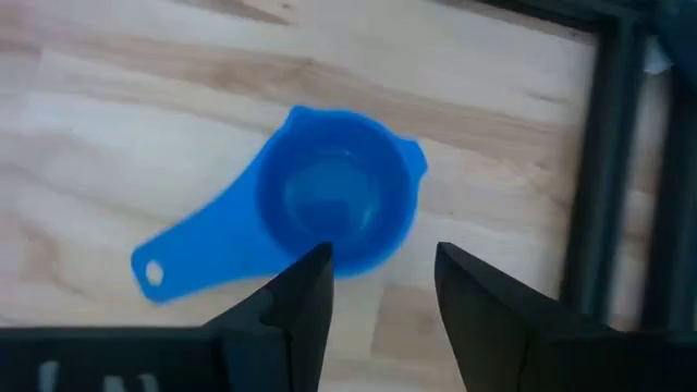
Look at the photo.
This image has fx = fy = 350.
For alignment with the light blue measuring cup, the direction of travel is left.
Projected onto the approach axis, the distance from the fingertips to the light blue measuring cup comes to 7 centimetres.
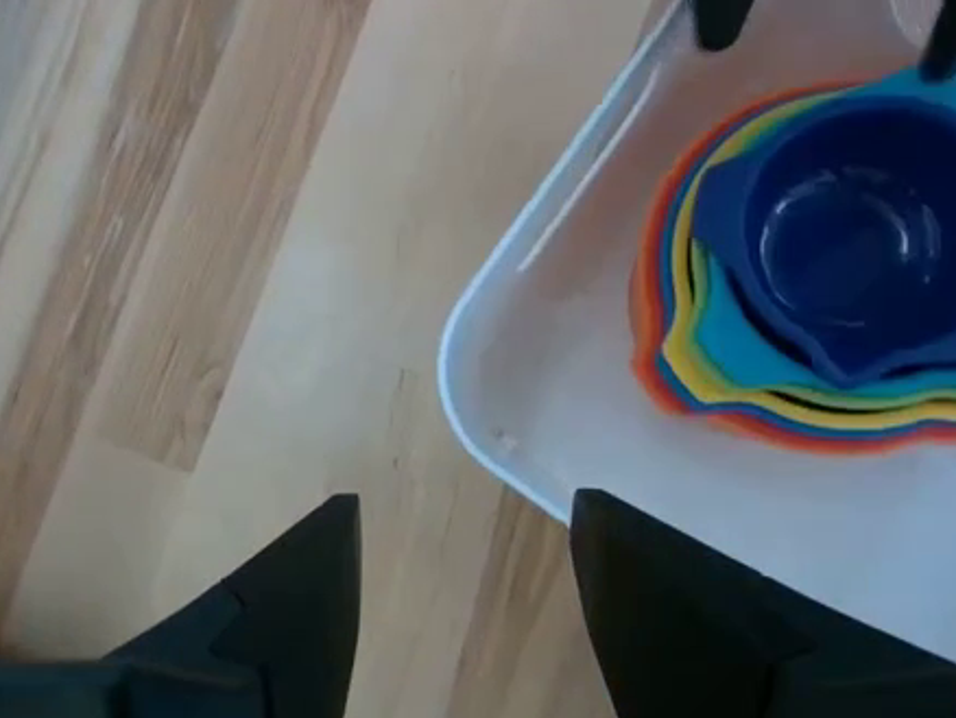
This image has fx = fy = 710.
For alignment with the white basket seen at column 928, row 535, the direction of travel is right.
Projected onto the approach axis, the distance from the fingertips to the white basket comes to 11 centimetres.
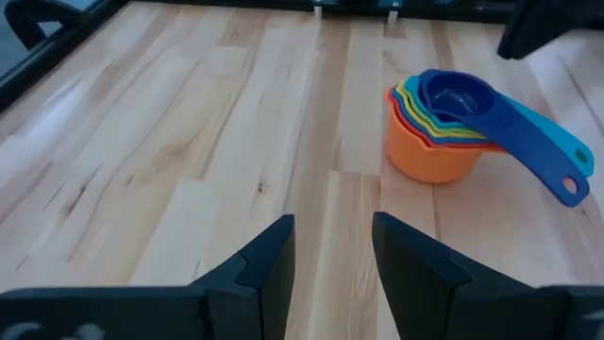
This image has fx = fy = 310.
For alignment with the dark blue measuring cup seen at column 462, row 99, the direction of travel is right.
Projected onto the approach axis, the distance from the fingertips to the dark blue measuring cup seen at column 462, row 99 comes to 16 centimetres.
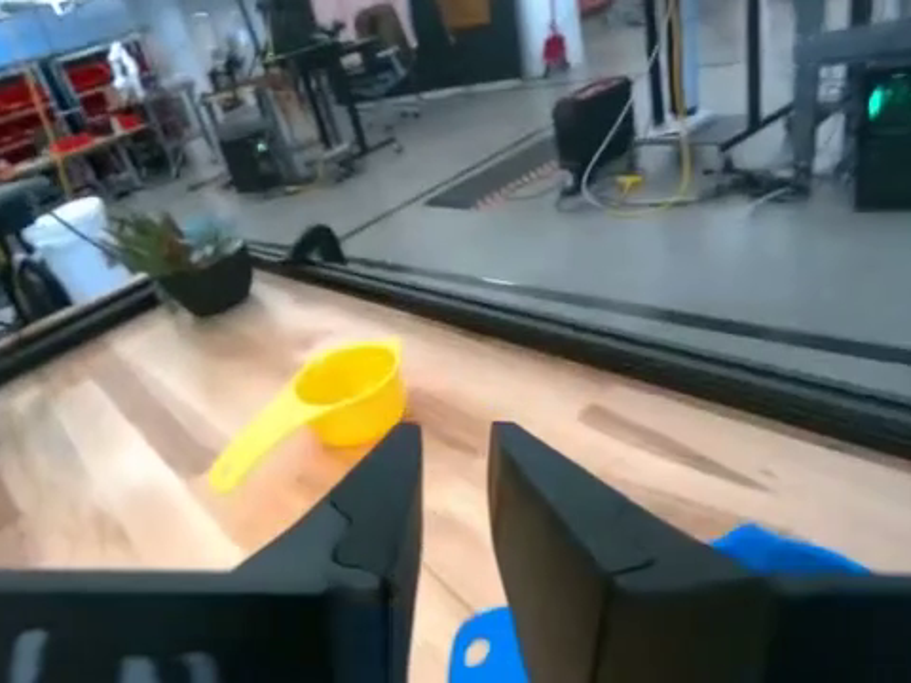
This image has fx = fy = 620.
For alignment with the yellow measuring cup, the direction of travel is left.
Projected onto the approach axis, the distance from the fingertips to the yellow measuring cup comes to 24 centimetres.
